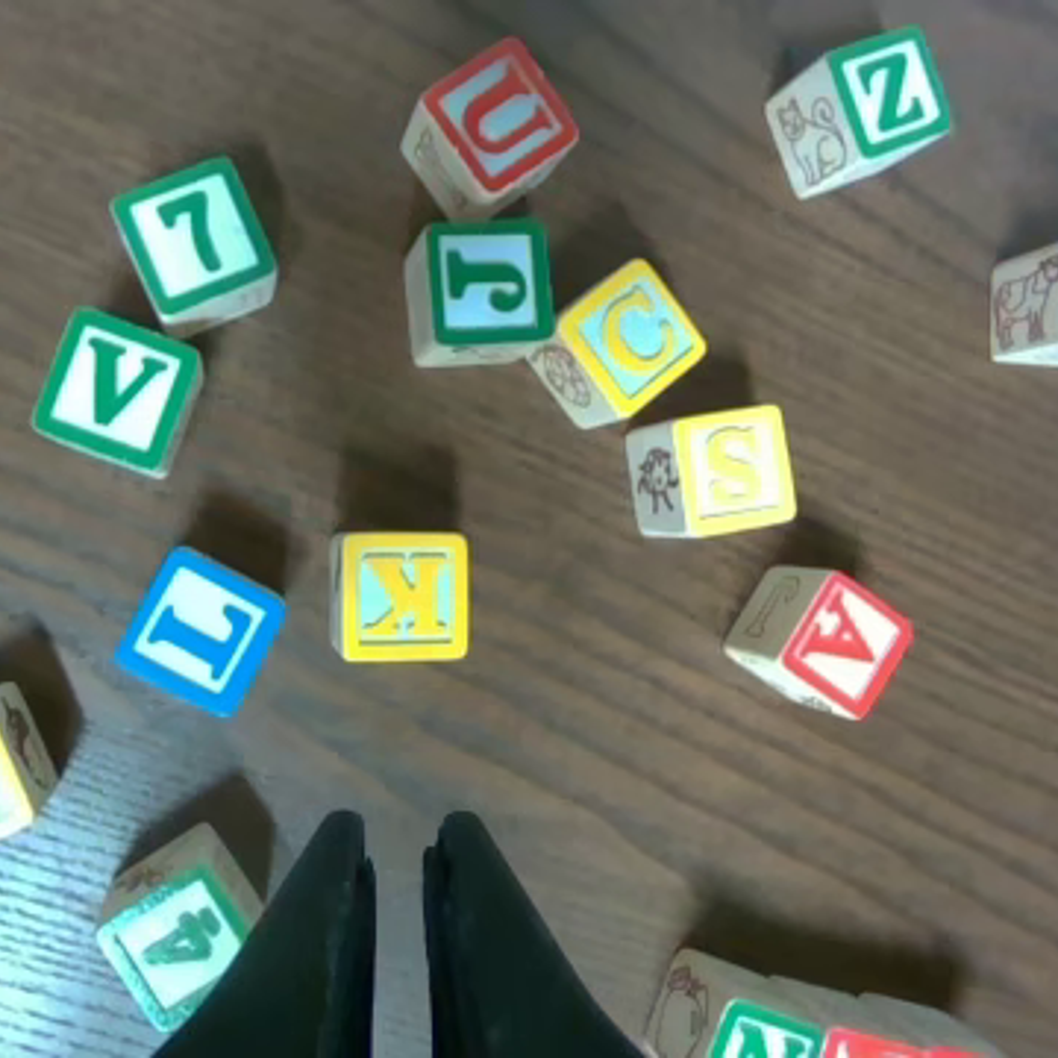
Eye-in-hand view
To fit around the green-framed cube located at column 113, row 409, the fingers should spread 1.2in.
